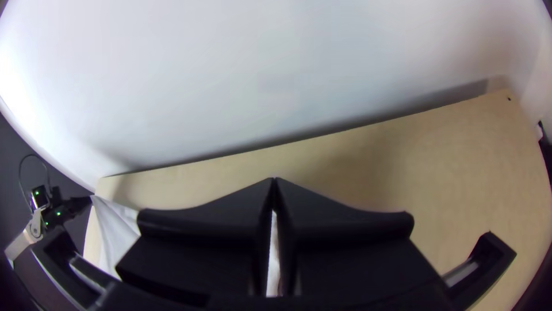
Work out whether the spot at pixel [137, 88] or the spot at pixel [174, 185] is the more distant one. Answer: spot at pixel [174, 185]
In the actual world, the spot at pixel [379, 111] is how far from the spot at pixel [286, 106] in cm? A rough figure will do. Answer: 13
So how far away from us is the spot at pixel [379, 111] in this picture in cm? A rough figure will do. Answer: 25
